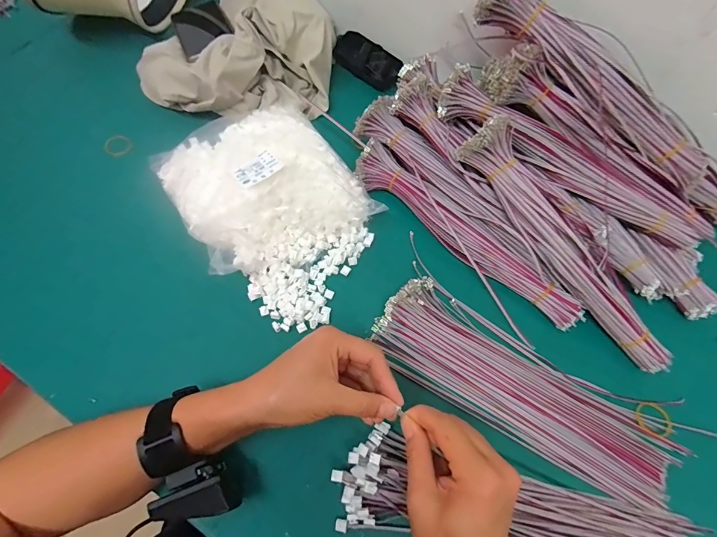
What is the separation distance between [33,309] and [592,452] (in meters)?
1.029

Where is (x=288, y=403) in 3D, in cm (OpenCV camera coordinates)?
(-5.3, 10.2, 28.1)

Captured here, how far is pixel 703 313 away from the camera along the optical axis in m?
0.390

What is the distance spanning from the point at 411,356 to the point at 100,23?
0.690 meters

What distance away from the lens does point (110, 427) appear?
0.975 ft

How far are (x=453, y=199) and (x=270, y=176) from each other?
7.91 inches

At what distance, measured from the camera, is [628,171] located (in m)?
0.389

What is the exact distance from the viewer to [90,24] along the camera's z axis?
1.918 ft

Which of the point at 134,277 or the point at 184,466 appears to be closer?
the point at 184,466

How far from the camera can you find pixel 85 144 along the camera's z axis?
713 millimetres

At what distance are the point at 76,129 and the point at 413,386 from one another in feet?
2.497

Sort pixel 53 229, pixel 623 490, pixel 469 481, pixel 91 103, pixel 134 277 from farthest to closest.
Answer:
pixel 134 277, pixel 53 229, pixel 91 103, pixel 623 490, pixel 469 481

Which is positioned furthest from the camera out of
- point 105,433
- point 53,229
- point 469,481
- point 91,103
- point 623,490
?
point 53,229

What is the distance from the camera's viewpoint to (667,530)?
0.324 metres

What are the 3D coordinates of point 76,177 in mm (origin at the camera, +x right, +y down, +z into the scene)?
(-555, -178, 734)

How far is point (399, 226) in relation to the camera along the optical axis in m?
0.444

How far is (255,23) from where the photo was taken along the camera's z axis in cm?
45.3

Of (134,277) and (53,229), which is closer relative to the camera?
(53,229)

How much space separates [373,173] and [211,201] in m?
0.185

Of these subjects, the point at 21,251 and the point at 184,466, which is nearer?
the point at 184,466

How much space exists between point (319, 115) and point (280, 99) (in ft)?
0.178

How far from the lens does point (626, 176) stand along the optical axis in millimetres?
389

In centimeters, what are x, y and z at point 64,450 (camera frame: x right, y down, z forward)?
(-22.2, 13.7, 28.2)
